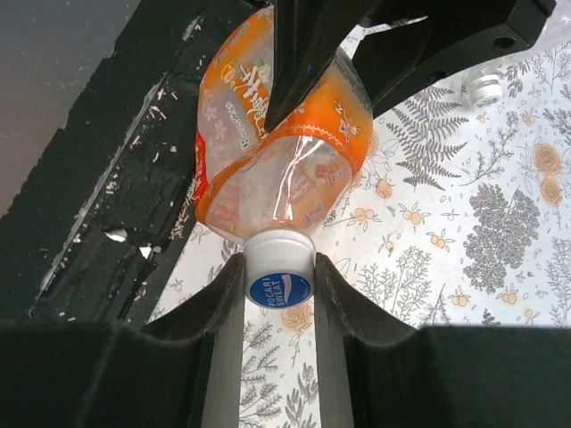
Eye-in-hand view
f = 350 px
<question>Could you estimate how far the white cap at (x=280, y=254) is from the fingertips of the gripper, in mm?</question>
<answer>approx. 15 millimeters</answer>
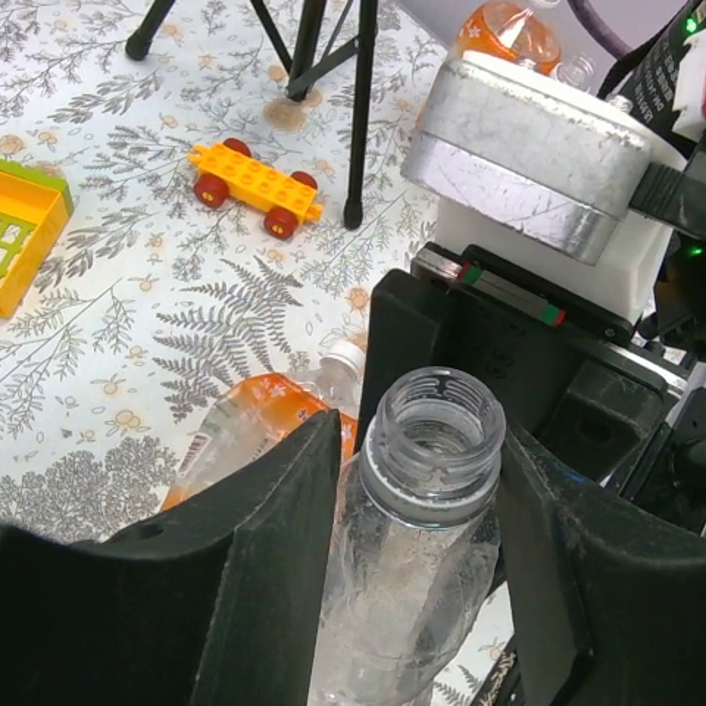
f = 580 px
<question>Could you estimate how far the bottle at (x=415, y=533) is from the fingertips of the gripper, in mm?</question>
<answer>approx. 32 millimeters</answer>
